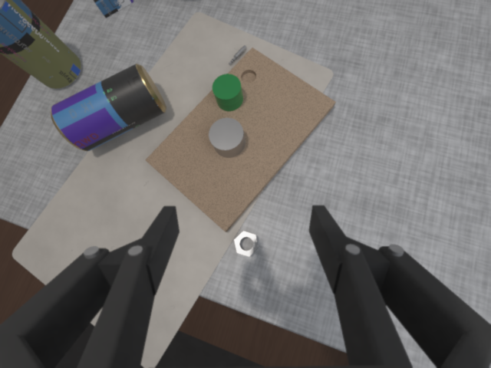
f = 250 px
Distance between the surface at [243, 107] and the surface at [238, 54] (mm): 91 millimeters
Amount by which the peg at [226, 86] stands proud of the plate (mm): 28 millimeters
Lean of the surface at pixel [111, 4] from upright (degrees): 0°
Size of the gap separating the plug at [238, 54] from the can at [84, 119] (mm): 107 millimeters
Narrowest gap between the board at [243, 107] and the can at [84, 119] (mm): 25 millimeters
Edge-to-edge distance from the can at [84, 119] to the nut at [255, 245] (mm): 187 millimeters
